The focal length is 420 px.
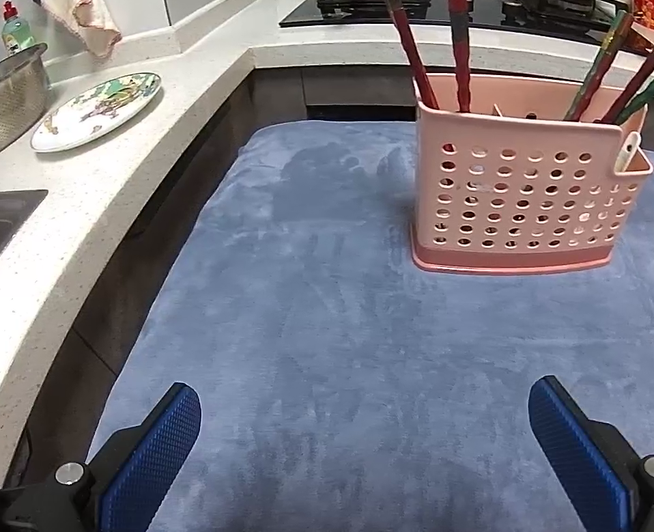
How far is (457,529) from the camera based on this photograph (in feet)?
0.670

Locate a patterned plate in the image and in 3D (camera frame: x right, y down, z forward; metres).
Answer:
(97, 110), at (-0.328, -0.215, 0.501)

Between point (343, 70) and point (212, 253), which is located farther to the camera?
point (343, 70)

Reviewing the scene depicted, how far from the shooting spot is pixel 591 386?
24.8cm

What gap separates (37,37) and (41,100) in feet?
0.771

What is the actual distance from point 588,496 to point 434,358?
0.726ft

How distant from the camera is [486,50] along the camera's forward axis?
543mm

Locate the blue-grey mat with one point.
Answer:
(360, 364)

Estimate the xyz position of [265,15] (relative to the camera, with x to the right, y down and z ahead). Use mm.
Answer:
(-139, -521, 762)

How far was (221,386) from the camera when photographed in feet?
0.949

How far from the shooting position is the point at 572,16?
2.116 feet

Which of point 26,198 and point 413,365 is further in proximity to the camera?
point 26,198

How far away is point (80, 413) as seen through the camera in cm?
32.9

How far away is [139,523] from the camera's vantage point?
7.1 cm

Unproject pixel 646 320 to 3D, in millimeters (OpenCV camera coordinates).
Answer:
(262, 47, 272)

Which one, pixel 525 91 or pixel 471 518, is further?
pixel 525 91

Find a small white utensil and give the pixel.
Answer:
[627,153]

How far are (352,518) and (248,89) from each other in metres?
0.628

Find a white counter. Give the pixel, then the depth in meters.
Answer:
(18,262), 0.311 meters

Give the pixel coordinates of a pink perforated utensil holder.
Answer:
[528,190]

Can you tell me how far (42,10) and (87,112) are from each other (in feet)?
1.172

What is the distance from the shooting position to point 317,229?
0.383m
